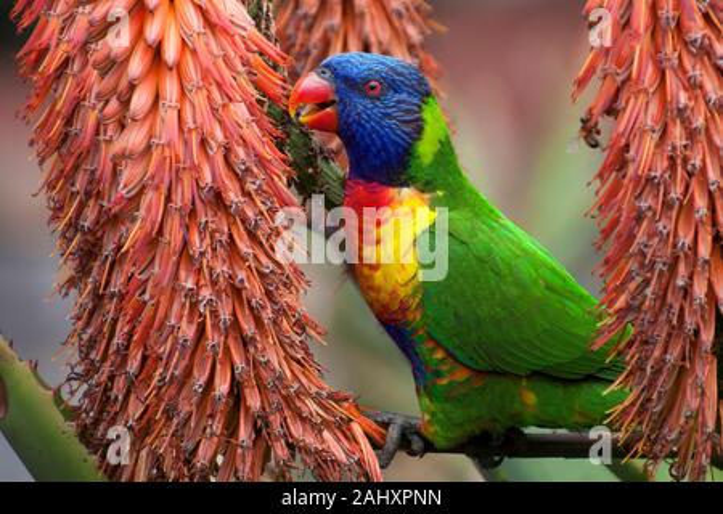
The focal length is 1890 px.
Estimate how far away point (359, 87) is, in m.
0.620
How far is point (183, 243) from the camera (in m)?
0.484
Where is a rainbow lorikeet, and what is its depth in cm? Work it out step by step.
Pixel: (489, 278)
Edges: (331, 60), (553, 426)
Size in pixels = sqrt((553 - 331)**2 + (426 - 60)**2) = 428 px
Physical size ~ 14.3 cm
Distance from the camera = focal length * physical size / size in pixels = 1890 * 14.3 / 428 = 63.1 cm
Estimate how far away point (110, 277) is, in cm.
49.1
